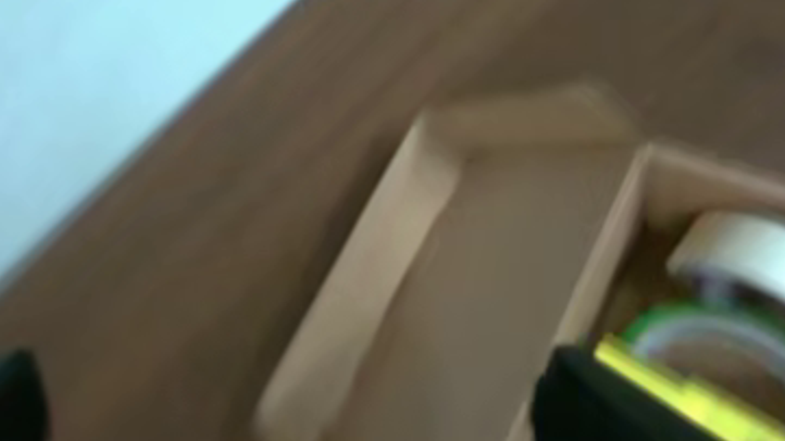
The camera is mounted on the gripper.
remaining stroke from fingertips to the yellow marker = 0.13 m
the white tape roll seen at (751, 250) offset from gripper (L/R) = 0.17 m to the right
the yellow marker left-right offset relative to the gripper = 0.16 m to the right
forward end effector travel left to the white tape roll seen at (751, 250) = 0.15 m
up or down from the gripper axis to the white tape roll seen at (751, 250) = down
